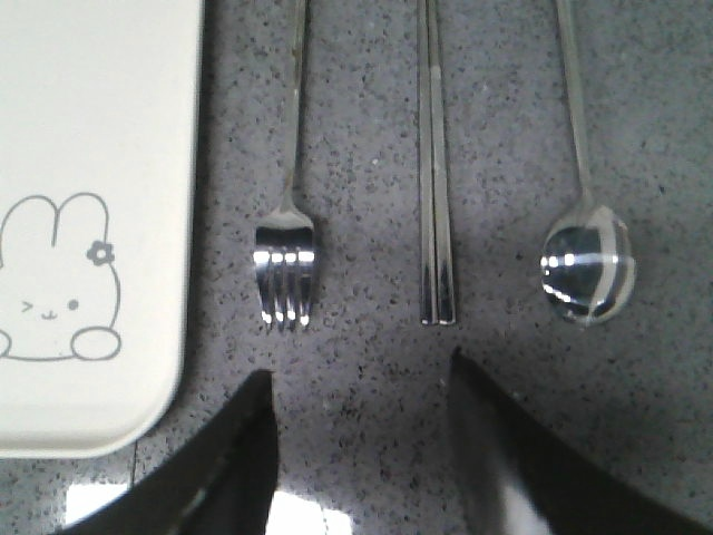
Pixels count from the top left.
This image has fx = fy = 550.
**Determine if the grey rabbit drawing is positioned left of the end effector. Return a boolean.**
True

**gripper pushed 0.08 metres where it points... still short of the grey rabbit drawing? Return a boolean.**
True

